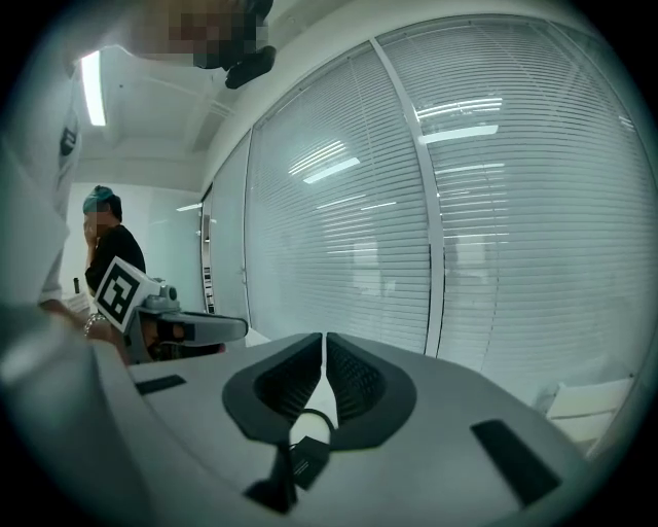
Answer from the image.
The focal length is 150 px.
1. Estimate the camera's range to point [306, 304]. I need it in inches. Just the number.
26.3
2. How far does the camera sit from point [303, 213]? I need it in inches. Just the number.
26.0
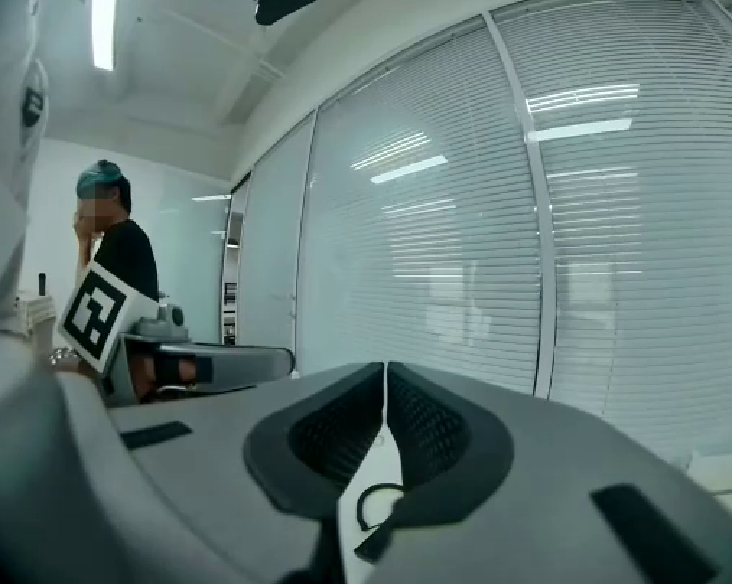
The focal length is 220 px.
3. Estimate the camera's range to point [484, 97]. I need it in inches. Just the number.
18.4
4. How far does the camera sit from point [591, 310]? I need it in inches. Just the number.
13.9
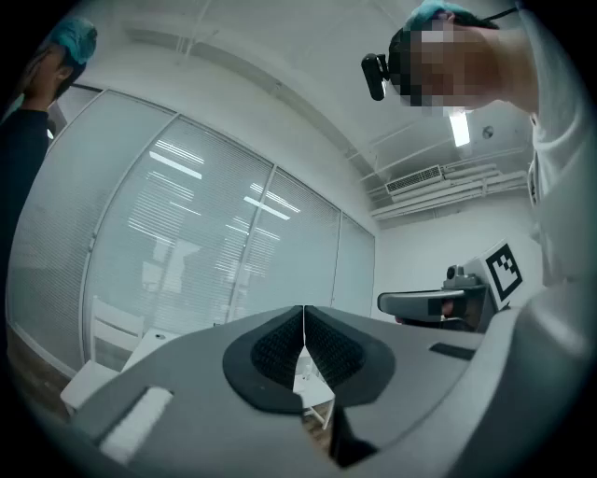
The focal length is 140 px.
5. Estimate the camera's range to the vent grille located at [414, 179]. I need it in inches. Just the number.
67.8
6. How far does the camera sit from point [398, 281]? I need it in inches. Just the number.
82.5
